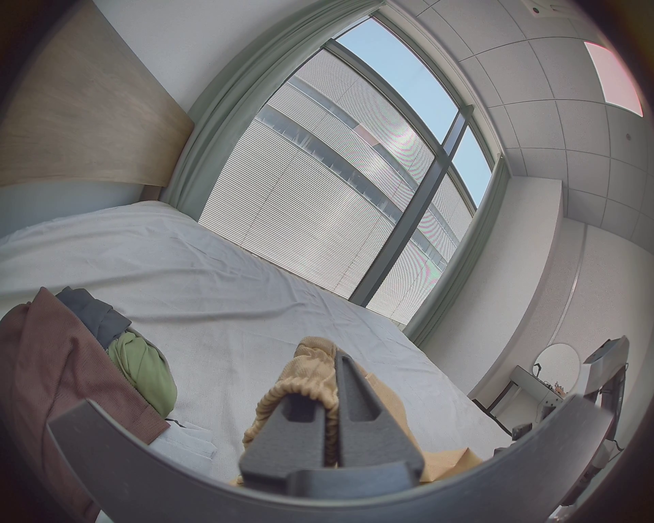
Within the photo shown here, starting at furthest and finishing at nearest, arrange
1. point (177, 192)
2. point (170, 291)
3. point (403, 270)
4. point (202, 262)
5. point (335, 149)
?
point (403, 270) → point (335, 149) → point (177, 192) → point (202, 262) → point (170, 291)

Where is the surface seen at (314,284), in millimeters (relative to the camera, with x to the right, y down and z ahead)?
(-91, 172, 1380)

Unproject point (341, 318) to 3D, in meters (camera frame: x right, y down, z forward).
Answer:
(0.080, 0.296, 0.901)

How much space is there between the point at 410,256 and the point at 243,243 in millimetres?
1410

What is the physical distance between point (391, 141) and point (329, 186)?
701mm

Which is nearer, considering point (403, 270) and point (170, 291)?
point (170, 291)

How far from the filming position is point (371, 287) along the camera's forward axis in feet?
4.705

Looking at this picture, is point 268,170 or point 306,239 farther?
point 306,239

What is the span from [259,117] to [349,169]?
0.718m

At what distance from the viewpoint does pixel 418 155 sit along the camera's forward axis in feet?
4.484

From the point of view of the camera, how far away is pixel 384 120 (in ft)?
3.829

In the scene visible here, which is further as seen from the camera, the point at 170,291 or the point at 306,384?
the point at 170,291

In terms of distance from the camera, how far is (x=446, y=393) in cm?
64.8

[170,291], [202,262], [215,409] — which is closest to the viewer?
[215,409]

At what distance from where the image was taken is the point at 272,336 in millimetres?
453

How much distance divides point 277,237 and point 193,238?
1.849 ft

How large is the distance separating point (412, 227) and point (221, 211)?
143.9cm

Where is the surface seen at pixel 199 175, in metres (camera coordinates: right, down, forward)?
(-0.687, -0.470, 0.765)

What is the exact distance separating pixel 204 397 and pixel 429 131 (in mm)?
2102

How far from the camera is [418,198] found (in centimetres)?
142.2

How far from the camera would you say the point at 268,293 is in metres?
0.675

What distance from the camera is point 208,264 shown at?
56.9 centimetres

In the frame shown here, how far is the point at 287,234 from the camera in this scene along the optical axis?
1.184 metres
